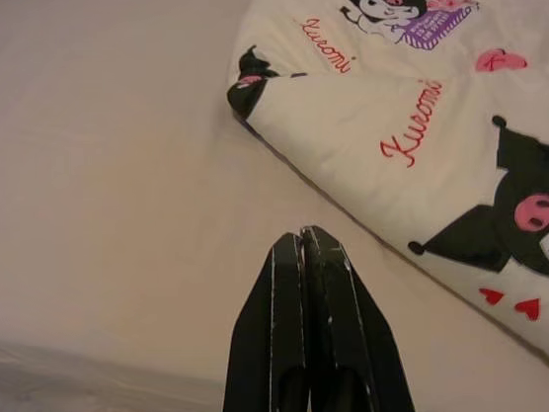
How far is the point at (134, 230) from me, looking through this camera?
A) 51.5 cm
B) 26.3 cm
A
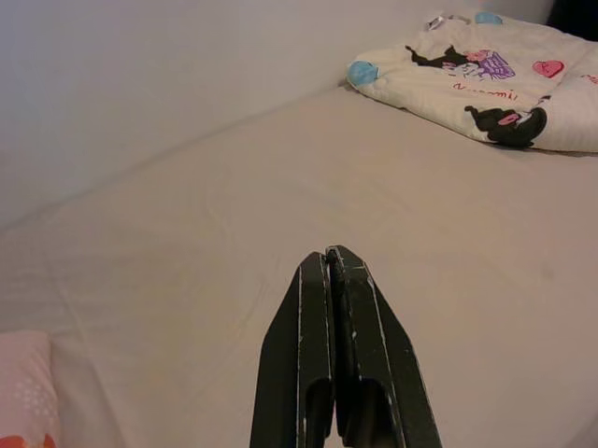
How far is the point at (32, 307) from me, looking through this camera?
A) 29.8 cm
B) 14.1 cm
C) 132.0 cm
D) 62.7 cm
D
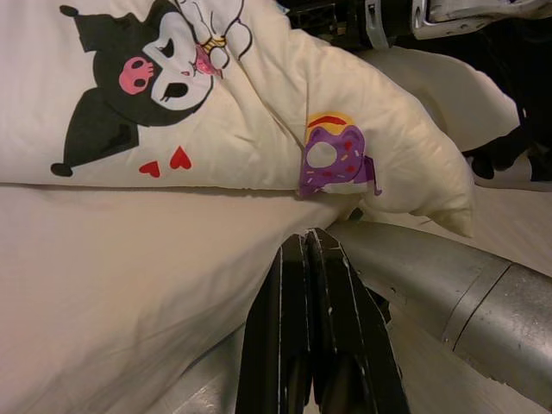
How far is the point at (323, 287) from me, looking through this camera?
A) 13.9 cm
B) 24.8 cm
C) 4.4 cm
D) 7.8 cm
D
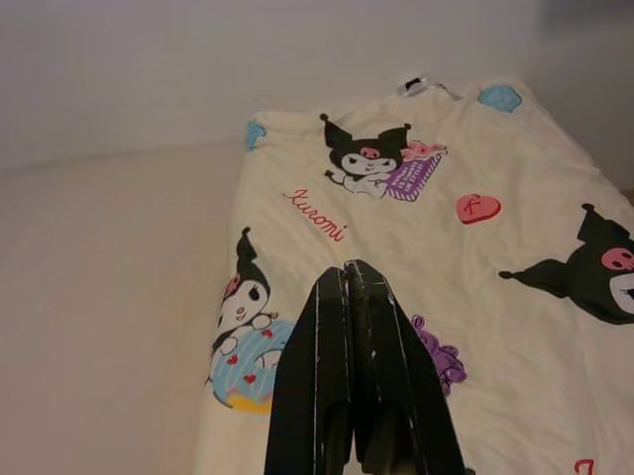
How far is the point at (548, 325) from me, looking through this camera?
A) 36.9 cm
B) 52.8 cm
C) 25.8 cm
B
